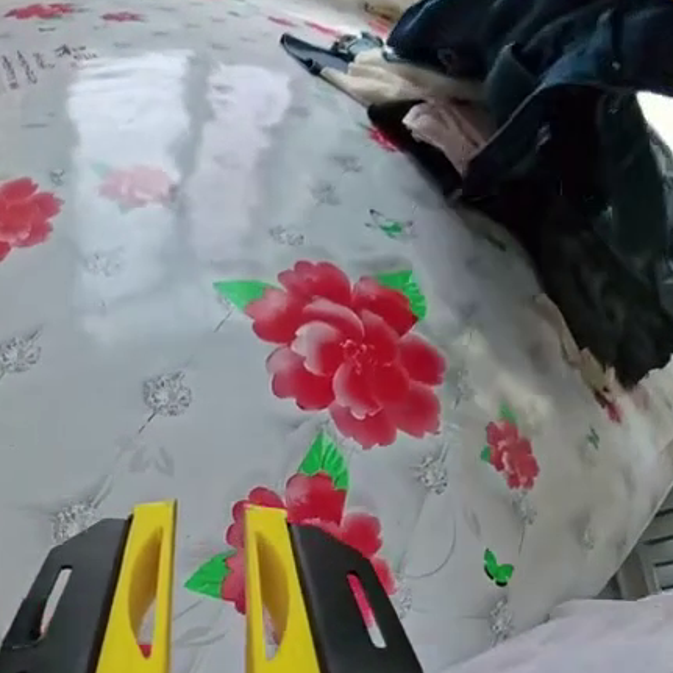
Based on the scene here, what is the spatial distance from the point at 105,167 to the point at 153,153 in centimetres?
8.2

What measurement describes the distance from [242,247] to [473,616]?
0.506 m

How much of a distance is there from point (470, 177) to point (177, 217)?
23.30 inches

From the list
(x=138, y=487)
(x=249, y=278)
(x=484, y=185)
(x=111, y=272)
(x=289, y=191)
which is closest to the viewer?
(x=138, y=487)

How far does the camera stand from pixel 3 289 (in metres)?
0.381

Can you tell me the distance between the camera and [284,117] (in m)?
0.855

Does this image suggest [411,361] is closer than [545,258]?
Yes

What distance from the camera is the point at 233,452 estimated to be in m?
0.385

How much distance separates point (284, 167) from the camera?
72.7cm

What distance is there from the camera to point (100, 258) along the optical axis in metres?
0.456

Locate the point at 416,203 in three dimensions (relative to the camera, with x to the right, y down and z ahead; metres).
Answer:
(0.153, -0.253, 0.851)

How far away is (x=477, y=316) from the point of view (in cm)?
71.8

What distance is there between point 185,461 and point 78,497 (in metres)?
0.099

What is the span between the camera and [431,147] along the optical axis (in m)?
0.964

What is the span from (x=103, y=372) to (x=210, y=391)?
0.340ft

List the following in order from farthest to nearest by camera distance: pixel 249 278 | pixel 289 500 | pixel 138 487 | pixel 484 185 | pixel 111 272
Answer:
1. pixel 484 185
2. pixel 249 278
3. pixel 111 272
4. pixel 289 500
5. pixel 138 487

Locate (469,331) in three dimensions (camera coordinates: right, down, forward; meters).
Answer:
(0.199, -0.016, 0.679)

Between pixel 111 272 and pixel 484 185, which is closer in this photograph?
pixel 111 272

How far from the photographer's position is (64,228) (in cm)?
46.3

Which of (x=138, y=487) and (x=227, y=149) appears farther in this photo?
(x=227, y=149)

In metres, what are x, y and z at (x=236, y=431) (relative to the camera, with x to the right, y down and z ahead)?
(-0.093, 0.087, 0.399)

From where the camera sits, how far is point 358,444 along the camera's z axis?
0.456 meters

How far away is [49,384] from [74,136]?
0.448 metres
